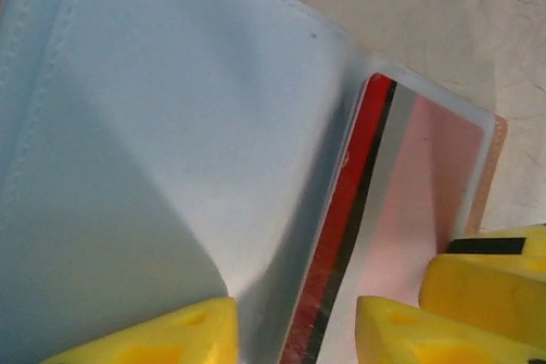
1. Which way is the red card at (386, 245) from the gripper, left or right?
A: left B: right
B: right
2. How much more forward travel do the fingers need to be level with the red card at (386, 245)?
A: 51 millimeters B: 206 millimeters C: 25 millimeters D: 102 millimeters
C: 25 millimeters
